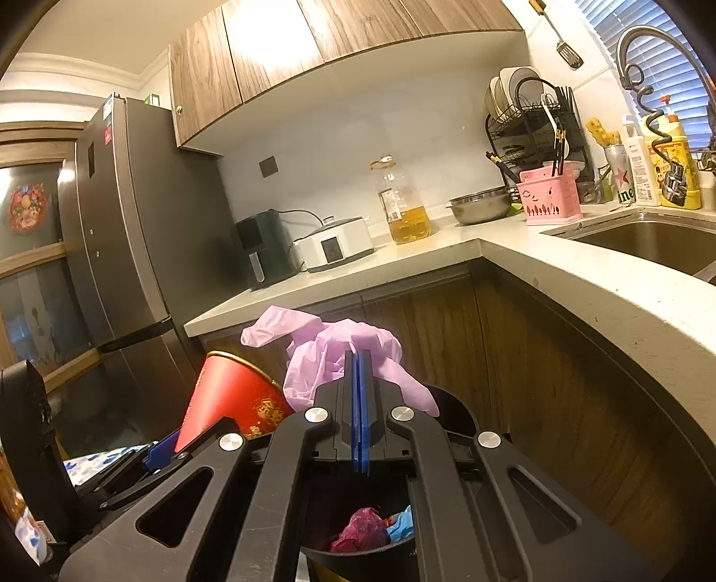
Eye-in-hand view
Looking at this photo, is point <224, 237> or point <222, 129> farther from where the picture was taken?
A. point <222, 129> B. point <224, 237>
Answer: B. point <224, 237>
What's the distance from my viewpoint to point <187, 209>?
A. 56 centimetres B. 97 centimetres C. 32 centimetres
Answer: B. 97 centimetres
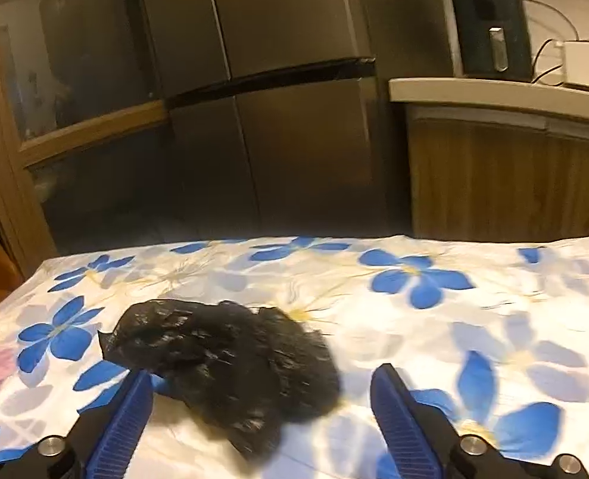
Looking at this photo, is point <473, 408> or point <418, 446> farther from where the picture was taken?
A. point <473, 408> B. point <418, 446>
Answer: A. point <473, 408>
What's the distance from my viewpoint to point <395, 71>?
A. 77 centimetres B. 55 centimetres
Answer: A. 77 centimetres
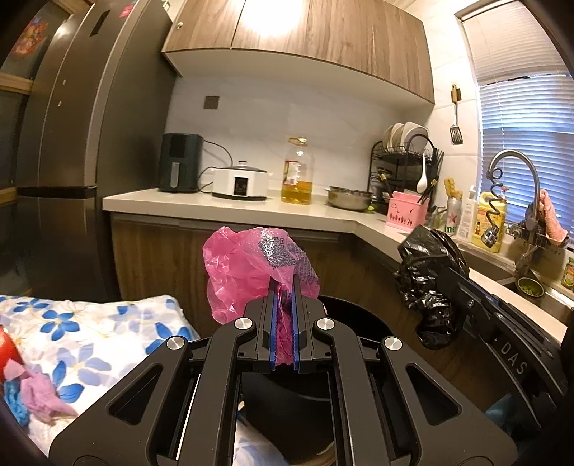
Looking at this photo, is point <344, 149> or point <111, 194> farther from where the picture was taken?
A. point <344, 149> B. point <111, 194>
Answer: A. point <344, 149>
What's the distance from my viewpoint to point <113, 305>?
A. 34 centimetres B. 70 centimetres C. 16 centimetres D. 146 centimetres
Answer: A. 34 centimetres
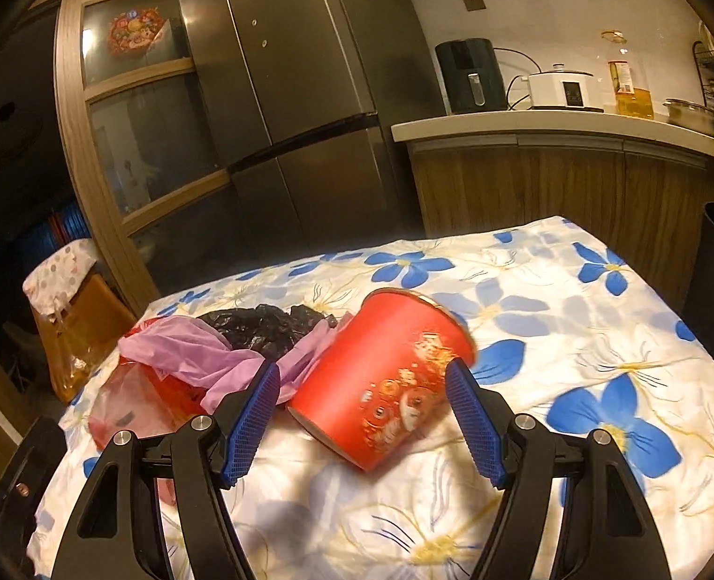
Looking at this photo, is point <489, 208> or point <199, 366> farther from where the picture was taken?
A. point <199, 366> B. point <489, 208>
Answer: B. point <489, 208>
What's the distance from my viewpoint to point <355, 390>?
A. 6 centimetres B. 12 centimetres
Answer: B. 12 centimetres
